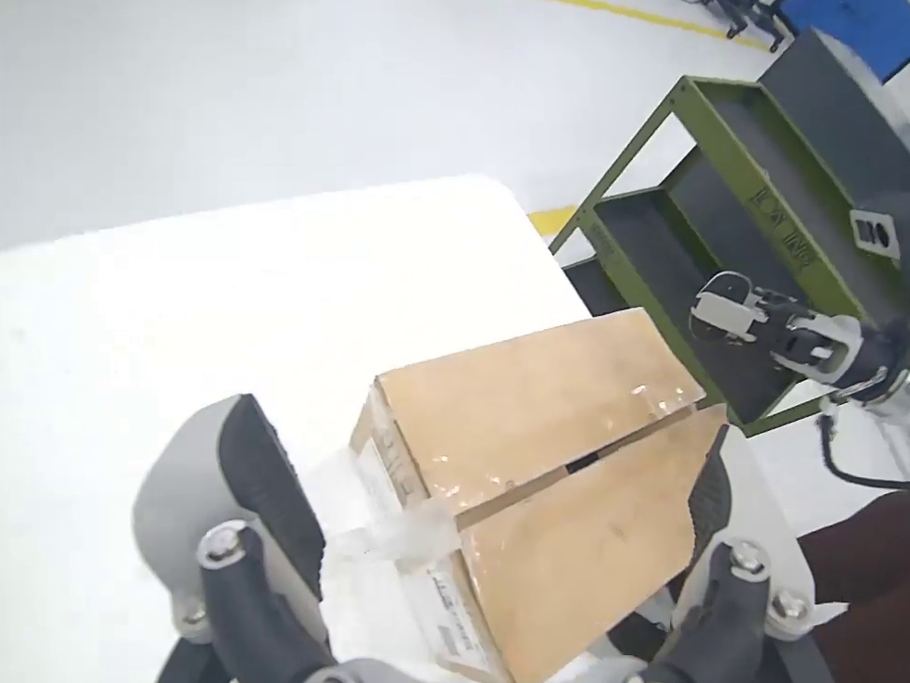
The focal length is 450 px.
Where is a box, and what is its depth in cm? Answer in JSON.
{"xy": [562, 449], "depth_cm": 35.4}
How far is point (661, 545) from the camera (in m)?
0.371
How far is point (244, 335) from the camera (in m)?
0.454
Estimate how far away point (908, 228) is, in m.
0.267
